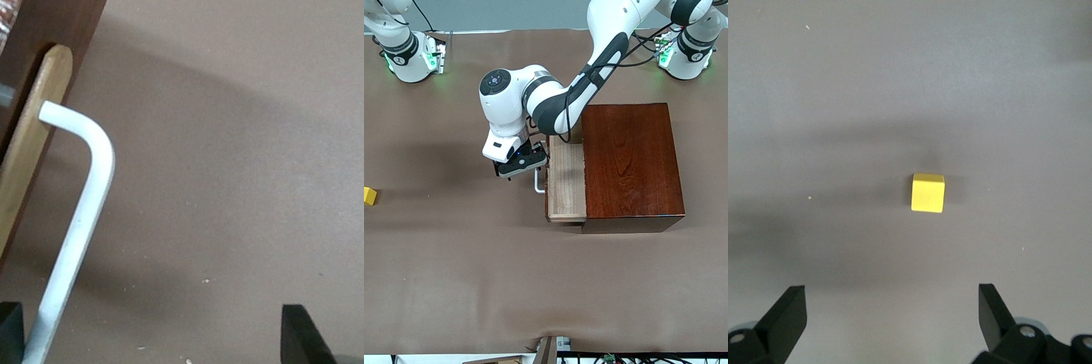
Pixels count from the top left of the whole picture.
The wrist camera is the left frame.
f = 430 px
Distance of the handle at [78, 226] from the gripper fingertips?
5.7cm.
